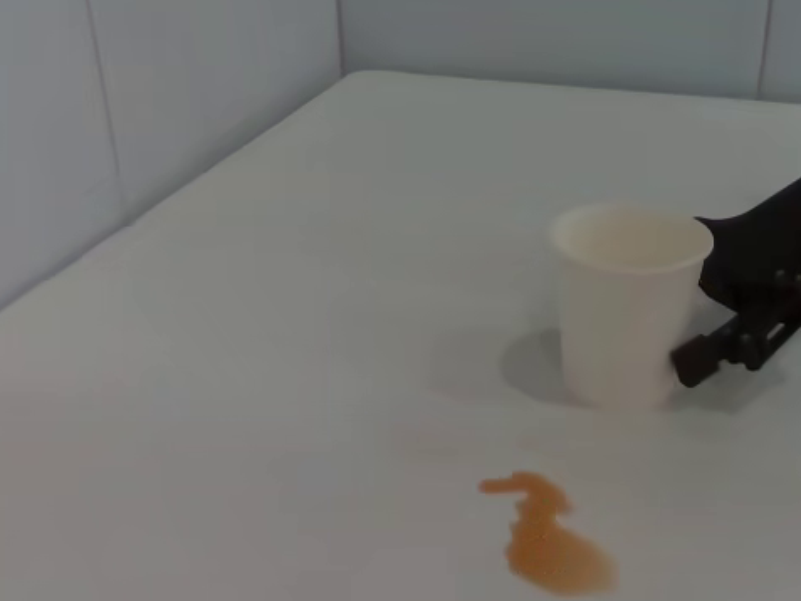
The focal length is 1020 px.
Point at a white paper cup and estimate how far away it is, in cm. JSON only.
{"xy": [608, 286], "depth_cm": 43.6}
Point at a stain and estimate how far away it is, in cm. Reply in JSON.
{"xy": [566, 564], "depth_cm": 39.1}
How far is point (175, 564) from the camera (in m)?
0.40
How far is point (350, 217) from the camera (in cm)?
69.2
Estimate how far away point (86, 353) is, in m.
0.54
